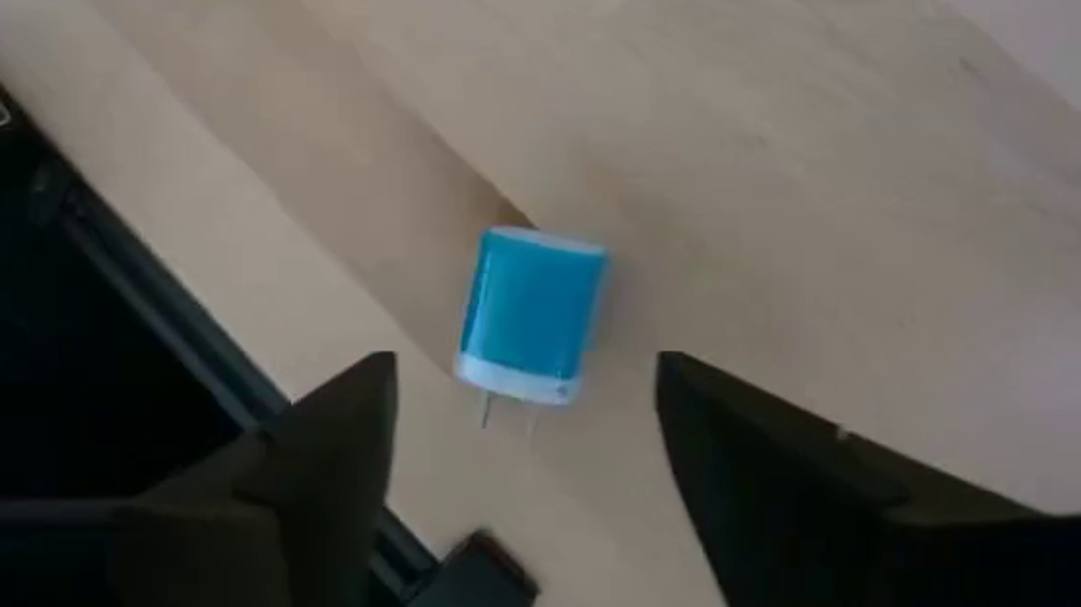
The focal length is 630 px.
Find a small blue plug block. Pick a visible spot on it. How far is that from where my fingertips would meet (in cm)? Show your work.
Where the fingertips would meet: pixel (529, 376), depth ≈ 10.9 cm
Small blue plug block: pixel (530, 313), depth ≈ 13.6 cm
Ahead = object depth − fingertip depth = 13.6 − 10.9 = 2.7 cm
Right of the fingertips ≈ 0.3 cm
Down from the fingertips ≈ -0.9 cm
Straight-line distance = √(ahead² + right² + down²) = √(2.7² + 0.3² + (-0.9)²) = 2.9 cm
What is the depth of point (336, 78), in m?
0.168
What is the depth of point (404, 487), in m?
0.181
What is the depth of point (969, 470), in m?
0.141
